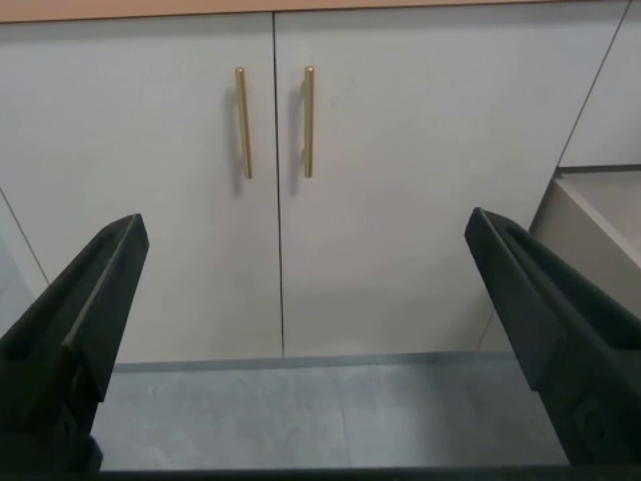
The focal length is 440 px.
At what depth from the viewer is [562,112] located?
0.604m

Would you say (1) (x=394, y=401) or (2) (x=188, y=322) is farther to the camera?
(1) (x=394, y=401)

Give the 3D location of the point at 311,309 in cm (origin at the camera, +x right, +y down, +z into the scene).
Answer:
(-1.9, 12.8, 81.7)

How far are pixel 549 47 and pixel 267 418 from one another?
0.801 m

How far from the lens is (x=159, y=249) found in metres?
0.683

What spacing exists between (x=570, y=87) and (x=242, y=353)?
2.323ft

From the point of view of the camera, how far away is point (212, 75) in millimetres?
517

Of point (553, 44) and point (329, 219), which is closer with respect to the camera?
point (553, 44)

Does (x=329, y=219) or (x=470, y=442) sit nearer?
(x=329, y=219)

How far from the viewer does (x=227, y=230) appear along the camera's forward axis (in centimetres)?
67.5

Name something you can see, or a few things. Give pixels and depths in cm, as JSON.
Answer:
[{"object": "cabinet doors", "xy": [267, 120], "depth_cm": 56.3}]

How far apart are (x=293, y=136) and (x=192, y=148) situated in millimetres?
136

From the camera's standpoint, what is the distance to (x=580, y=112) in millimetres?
607

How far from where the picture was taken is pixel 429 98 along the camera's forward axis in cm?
56.8

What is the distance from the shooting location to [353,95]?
21.83 inches

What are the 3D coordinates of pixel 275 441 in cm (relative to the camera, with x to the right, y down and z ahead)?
(-9.3, 40.9, 87.4)

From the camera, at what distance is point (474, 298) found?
2.747 feet

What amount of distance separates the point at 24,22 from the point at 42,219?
290 millimetres
